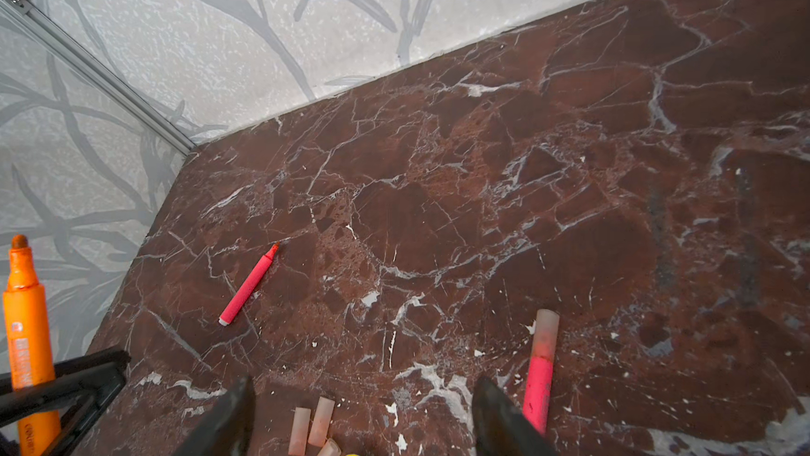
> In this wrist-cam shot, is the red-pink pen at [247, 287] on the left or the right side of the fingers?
left
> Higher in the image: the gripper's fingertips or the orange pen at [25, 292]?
the orange pen at [25, 292]
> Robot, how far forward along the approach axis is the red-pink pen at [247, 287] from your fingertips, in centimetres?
27.8 centimetres
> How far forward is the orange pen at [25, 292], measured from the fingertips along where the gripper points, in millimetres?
65 millimetres
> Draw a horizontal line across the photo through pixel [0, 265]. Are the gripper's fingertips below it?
yes
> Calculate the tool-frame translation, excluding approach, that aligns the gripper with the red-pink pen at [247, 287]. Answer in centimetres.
left 14.7 centimetres, down 19.4 centimetres
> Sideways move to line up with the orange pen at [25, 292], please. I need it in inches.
left 6.5 inches
